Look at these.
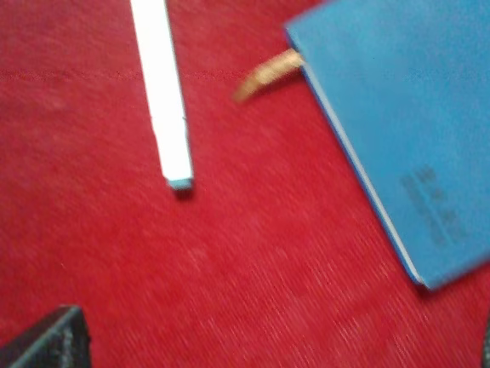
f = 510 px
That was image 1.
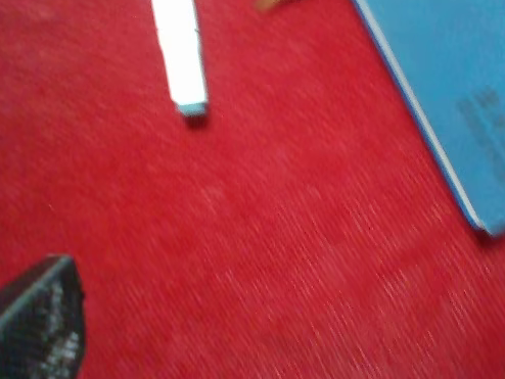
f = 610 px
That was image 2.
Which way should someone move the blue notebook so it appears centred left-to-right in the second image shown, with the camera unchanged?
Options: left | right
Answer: left
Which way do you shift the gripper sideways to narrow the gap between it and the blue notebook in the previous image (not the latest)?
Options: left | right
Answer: right
